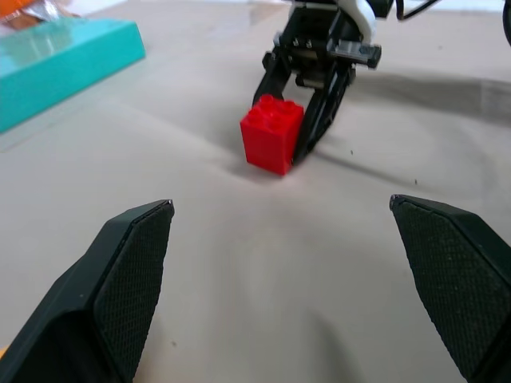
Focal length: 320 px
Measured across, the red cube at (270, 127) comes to 3.7 centimeters.
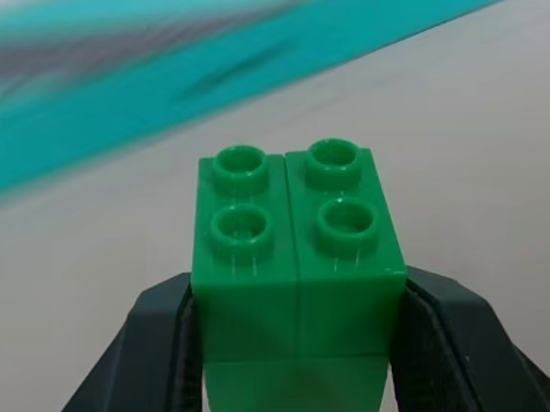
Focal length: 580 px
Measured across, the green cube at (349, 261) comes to 1.6 centimeters.
